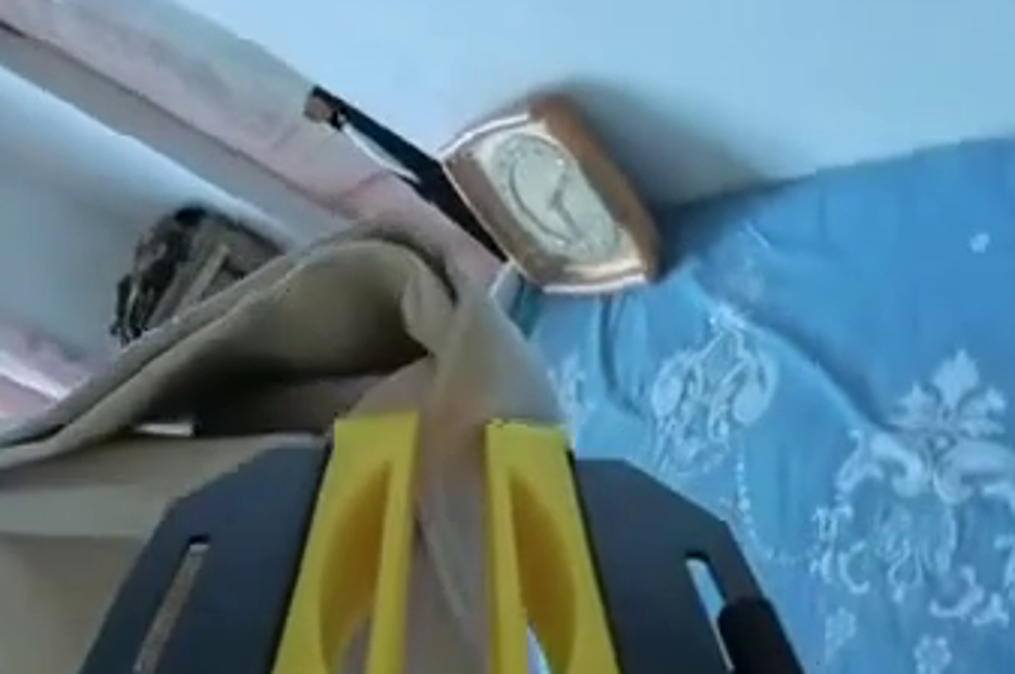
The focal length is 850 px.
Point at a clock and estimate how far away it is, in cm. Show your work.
Location: (537, 179)
Endpoints: (490, 117), (617, 286)
Apparent size = √((617 - 490)² + (286 - 117)²) = 211 px
Actual size ≈ 36.5 cm
Depth = focal length · actual size / apparent size = 850 · 36.5 / 211 = 147.0 cm
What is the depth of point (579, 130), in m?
1.27
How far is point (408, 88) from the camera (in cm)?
147.0
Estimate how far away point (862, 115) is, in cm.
95.5
